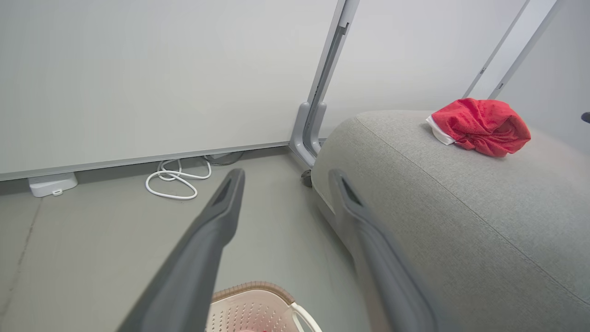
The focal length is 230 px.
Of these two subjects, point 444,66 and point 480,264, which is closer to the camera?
point 480,264

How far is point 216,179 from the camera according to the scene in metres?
0.717

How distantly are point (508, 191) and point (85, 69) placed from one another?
80.4 cm

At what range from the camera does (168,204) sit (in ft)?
1.976

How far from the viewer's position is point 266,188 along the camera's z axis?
0.740 m

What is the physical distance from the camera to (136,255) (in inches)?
18.93

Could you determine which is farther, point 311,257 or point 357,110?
point 357,110

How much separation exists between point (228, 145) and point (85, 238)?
0.414 meters

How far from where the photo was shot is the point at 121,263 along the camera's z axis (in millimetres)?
459

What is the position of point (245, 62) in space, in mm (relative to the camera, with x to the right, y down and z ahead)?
(-129, -252, 589)

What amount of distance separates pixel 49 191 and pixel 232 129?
0.479 meters

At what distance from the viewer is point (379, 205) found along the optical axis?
0.439 meters

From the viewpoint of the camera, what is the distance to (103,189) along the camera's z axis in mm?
587

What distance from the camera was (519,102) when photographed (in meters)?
1.097

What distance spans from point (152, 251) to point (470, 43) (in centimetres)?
143.1

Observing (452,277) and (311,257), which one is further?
(311,257)

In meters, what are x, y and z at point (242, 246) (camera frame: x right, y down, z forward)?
(-0.130, 0.218, 0.558)

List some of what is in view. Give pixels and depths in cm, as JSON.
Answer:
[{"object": "red garment", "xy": [480, 127], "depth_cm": 41.6}]
